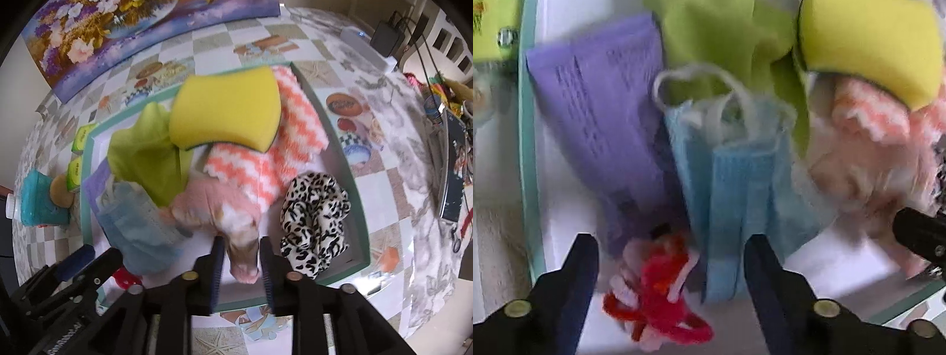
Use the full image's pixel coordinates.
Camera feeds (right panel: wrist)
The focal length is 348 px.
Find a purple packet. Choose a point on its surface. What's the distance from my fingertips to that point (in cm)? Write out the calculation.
Where the fingertips would meet: pixel (667, 244), depth ≈ 13.1 cm
Purple packet: pixel (602, 104), depth ≈ 14.2 cm
Forward = object depth - fingertip depth = 14.2 - 13.1 = 1.1 cm
Right of the fingertips ≈ -2.7 cm
Down from the fingertips ≈ -5.5 cm
Total distance = √(forward² + right² + down²) = √(1.1² + (-2.7)² + (-5.5)²) = 6.2 cm
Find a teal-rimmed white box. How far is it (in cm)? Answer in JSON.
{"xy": [530, 127], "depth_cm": 14.3}
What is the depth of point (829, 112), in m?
0.200
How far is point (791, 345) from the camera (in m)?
0.067
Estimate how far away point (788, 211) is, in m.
0.137
